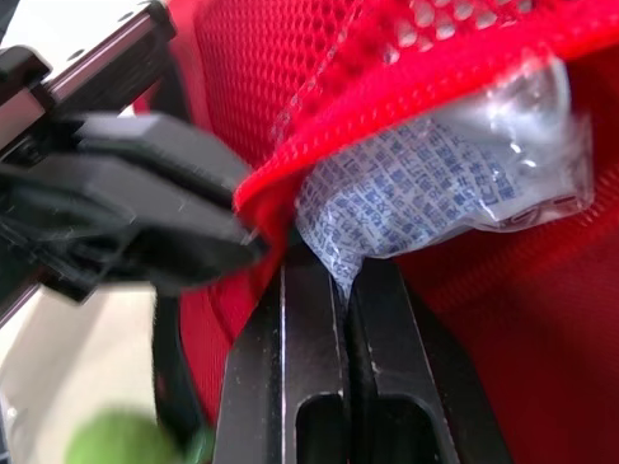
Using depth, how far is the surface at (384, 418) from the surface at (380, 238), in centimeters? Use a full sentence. The distance of the surface at (384, 418) from the surface at (380, 238) is about 2.5 cm.
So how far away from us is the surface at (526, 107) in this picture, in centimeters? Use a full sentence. The surface at (526, 107) has a depth from the camera of 6.2 cm.
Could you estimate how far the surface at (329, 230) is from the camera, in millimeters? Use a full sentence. The distance between the lens and the surface at (329, 230) is 74 mm.
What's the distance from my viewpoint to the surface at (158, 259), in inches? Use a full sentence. Measured from the camera, the surface at (158, 259) is 3.5 in away.
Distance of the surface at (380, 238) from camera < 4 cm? nope
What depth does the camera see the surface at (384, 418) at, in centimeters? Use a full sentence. The surface at (384, 418) has a depth from the camera of 6.0 cm.
